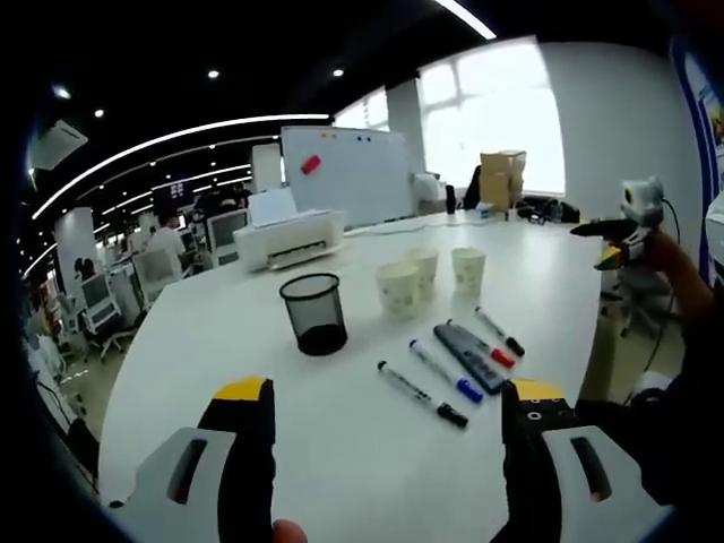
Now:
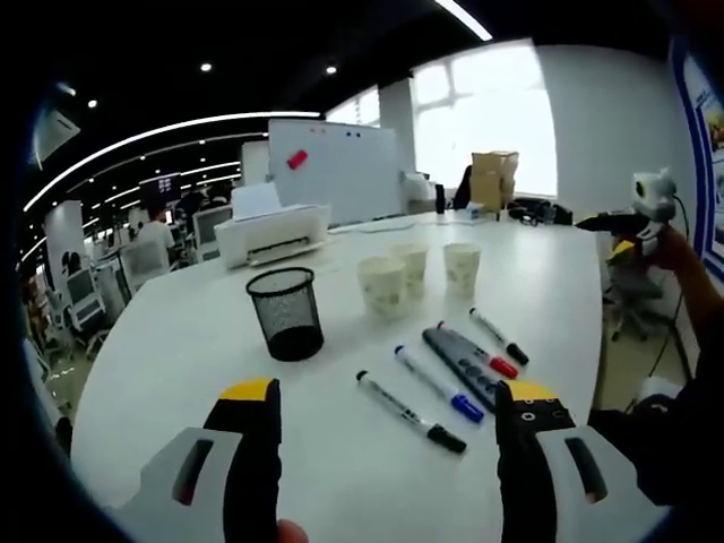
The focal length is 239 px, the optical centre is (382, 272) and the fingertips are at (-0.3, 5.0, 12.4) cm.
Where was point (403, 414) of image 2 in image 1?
[417, 395]
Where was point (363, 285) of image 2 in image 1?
[381, 288]
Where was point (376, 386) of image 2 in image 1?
[394, 373]
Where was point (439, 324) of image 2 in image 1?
[448, 321]
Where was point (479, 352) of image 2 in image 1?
[481, 345]
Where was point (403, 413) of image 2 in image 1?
[417, 394]
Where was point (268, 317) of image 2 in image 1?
[299, 317]
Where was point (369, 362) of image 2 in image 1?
[388, 354]
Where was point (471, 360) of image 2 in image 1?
[474, 351]
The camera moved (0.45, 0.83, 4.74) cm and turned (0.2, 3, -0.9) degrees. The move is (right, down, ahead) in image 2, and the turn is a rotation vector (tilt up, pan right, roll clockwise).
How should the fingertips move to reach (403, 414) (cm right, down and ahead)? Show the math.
Match in image 1: (417, 395)
Lens distortion: too large to triangulate
Depth ≈ 18.1 cm
Right of the camera ≈ 1.8 cm
Down from the camera ≈ 12.4 cm
Offset = (right, down, depth) - fingertips = (1.8, 12.4, 18.1) - (-0.3, 5.0, 12.4) = (2.1, 7.4, 5.7) cm
Would closing now pinch that exact spot? no
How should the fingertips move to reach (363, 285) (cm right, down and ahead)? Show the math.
Match in image 1: (381, 288)
Lens distortion: small
Corrected for the turn = (381, 288) rotated by (-0.2, -3, 0.9) degrees = (368, 289)
Shift in x = 368 - 363 = 5 px, too small to triangulate
Depth ≈ 33.6 cm
Right of the camera = (x - centre x) × depth / focal length = (363 - 382) × 33.6 / 239 = -2.7 cm
Down from the camera = (y - centre y) × depth / focal length = (285 - 272) × 33.6 / 239 = 1.8 cm
Offset = (right, down, depth) - fingertips = (-2.7, 1.8, 33.6) - (-0.3, 5.0, 12.4) = (-2.4, -3.2, 21.2) cm
Would closing now pinch that exact spot? no
